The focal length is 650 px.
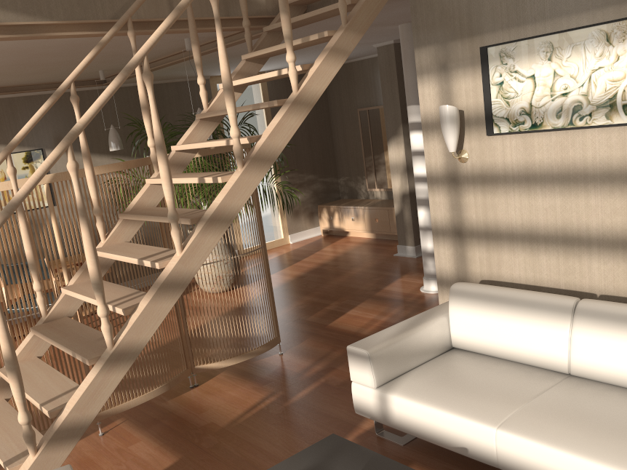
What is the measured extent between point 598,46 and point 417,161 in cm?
271

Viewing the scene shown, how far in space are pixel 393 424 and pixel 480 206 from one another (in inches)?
56.4

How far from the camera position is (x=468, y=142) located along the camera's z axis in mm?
3838

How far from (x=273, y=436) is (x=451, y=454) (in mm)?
1021

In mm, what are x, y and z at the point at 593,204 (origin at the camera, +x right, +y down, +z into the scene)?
(1431, -157, 3347)

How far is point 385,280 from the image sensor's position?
21.8ft

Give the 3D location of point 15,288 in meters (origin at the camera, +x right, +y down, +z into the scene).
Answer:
(-1.71, 0.31, 3.64)

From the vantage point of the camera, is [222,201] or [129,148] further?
[129,148]

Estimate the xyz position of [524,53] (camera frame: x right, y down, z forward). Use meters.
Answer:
(1.10, -0.95, 3.44)

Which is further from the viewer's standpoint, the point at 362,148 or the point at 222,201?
the point at 362,148

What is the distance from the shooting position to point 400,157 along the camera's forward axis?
7.30m

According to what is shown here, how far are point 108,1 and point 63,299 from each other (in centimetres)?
177

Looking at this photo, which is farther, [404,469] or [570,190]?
[570,190]

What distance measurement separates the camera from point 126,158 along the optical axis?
7584mm

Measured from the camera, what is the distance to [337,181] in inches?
384

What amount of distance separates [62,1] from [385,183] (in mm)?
5927

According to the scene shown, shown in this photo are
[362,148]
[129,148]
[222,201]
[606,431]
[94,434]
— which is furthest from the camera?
[362,148]

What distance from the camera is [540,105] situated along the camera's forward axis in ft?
11.3

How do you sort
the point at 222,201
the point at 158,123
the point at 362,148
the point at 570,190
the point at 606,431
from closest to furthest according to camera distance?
the point at 606,431 < the point at 158,123 < the point at 222,201 < the point at 570,190 < the point at 362,148

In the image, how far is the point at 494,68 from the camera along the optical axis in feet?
11.8

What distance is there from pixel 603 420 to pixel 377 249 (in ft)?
18.1

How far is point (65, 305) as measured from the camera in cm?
361

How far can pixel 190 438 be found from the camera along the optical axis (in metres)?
3.78
